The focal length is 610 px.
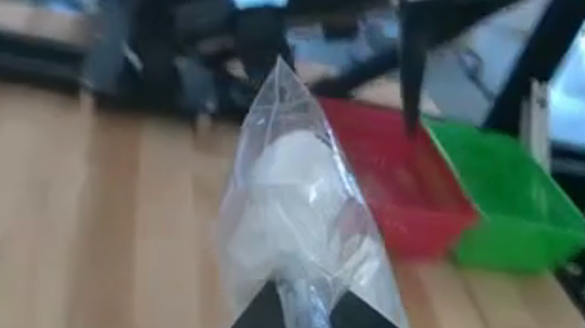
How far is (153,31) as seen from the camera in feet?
1.767

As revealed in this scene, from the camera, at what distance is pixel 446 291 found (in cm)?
48.1

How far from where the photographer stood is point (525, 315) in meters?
0.484

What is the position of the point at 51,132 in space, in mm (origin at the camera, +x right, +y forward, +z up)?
(-199, 495, 26)

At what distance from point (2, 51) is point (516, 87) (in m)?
0.495

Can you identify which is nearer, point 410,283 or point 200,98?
point 410,283

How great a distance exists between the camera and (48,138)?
0.485 metres

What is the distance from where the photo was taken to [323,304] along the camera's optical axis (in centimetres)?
9.4

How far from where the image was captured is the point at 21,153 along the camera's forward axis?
0.461 m

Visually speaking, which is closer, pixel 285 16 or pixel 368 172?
pixel 285 16

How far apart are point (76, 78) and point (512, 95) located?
1.387 ft

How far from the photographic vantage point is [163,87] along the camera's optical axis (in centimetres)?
56.3

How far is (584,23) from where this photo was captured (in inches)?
23.29

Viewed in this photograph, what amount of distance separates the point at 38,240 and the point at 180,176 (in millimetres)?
137

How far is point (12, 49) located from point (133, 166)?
0.613ft

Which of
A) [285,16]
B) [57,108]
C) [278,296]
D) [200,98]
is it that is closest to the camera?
[278,296]

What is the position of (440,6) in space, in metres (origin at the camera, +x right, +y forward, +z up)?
(0.083, 0.356, 0.088)

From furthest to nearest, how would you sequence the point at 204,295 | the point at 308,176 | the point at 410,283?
1. the point at 410,283
2. the point at 204,295
3. the point at 308,176

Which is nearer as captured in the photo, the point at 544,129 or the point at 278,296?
the point at 278,296

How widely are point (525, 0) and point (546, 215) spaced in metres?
0.194

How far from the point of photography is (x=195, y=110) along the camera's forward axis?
56.4 centimetres

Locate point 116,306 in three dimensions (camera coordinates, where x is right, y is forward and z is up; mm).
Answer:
(-109, 365, -88)

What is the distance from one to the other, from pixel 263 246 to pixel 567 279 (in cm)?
51.2
